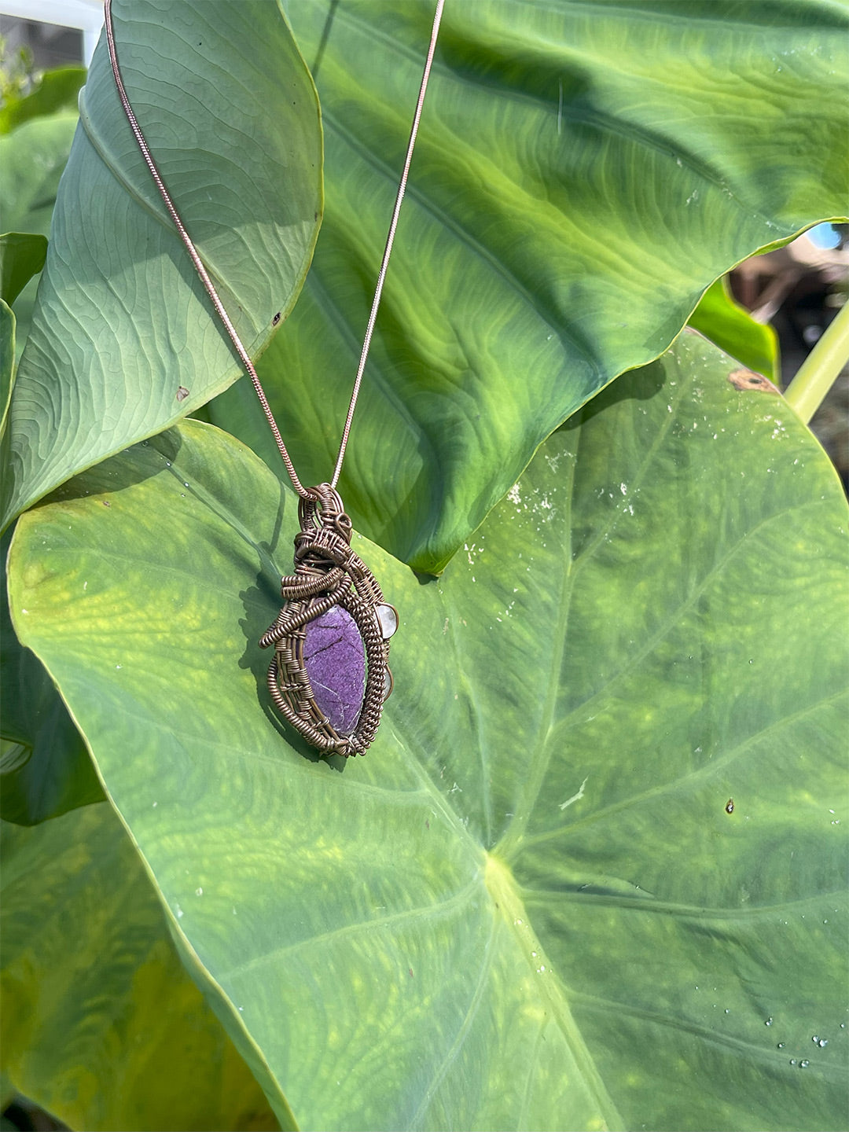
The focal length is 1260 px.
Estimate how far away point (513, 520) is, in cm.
33.0
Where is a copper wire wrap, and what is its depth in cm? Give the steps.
Position in the image: (314, 599)
Opposite edges: (323, 483), (329, 753)
Apparent span = √((329 − 323)² + (753 − 483)²) = 270 px
Actual span ≈ 5.6 cm
Distance = focal length × actual span ÷ apparent span = 1260 × 5.6 ÷ 270 = 26.1 cm
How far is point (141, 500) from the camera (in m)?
0.260
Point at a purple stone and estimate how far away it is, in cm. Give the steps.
Position in the image: (336, 667)
Opposite edges: (328, 609), (344, 733)
Apparent span = √((344 − 328)² + (733 − 609)²) = 125 px
Actual span ≈ 2.6 cm
Distance = focal length × actual span ÷ apparent span = 1260 × 2.6 ÷ 125 = 26.2 cm
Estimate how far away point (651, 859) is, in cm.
31.1
